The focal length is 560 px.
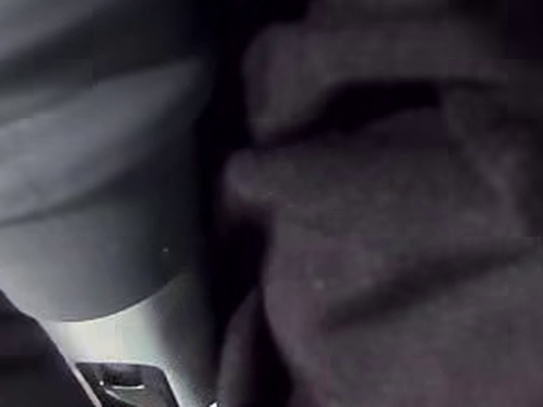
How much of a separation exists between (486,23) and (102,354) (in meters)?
0.062

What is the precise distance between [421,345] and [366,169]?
0.021 m

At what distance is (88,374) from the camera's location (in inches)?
3.20

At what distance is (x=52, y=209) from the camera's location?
6.2cm

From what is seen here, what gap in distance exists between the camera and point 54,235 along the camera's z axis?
0.211ft

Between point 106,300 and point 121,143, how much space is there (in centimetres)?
2.2

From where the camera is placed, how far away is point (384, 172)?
0.208 ft

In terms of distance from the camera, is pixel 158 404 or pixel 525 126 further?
pixel 158 404

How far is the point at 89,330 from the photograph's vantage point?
0.243ft

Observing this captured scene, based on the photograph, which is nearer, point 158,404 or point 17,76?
point 17,76

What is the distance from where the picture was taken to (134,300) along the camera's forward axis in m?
0.071

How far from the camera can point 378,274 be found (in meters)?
0.066

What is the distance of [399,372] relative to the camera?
0.219 ft

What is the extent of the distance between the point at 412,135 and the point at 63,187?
0.126ft

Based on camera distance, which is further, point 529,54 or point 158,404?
point 158,404

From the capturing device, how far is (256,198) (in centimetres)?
7.0

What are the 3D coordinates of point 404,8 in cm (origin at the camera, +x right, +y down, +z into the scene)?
(1.4, -2.1, 6.4)

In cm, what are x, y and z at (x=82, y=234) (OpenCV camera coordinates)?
(-2.2, 0.4, 6.4)

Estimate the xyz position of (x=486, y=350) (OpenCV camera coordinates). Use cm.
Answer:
(2.3, 1.6, 6.3)
